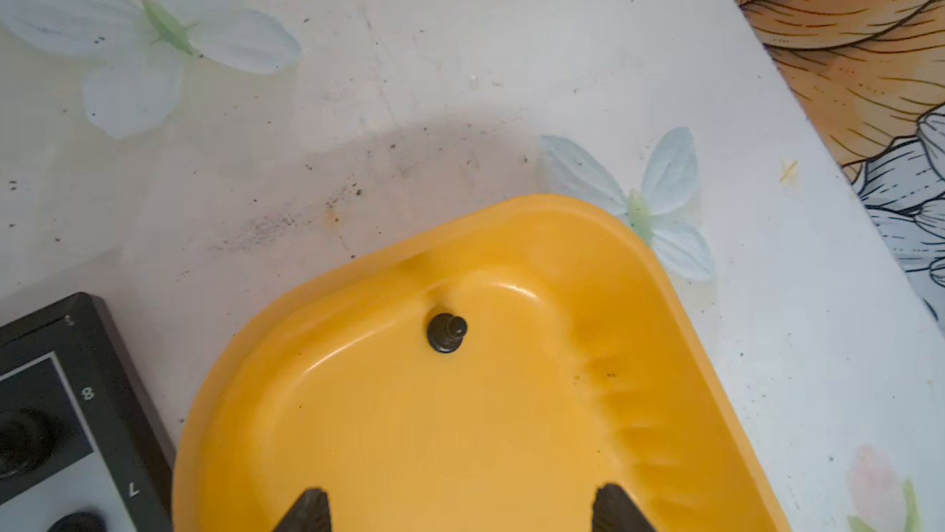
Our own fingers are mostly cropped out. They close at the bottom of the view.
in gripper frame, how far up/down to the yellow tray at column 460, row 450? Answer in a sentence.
The TCP, moving up or down in the gripper's frame to center on the yellow tray at column 460, row 450, needs to go 2.8 inches down.
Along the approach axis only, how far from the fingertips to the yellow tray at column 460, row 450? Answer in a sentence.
The fingertips would come level with the yellow tray after a forward move of 3.2 inches.
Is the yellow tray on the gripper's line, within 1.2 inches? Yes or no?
no
